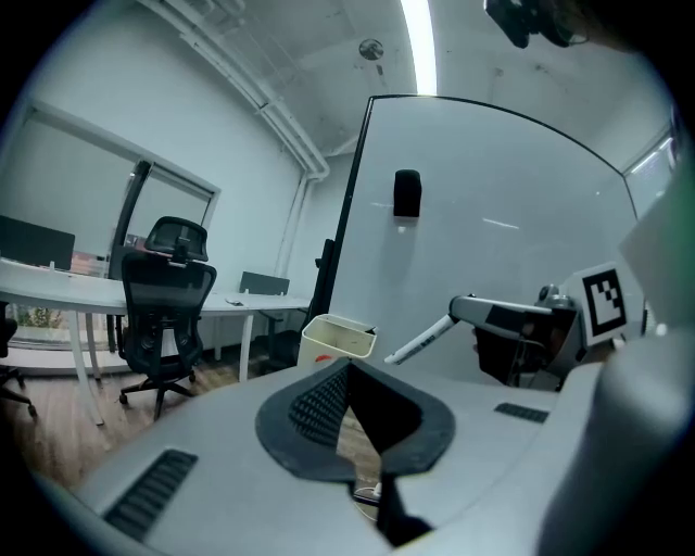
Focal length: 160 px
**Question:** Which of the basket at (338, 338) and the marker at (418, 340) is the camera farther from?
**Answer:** The basket.

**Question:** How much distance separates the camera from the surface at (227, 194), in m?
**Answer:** 1.443 m.

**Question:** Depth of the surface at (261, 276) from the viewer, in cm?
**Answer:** 186.4 cm.

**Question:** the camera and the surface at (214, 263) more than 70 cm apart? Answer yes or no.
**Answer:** Yes.

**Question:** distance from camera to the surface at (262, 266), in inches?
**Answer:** 81.6 in.

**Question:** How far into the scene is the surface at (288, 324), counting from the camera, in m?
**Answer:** 2.255 m.

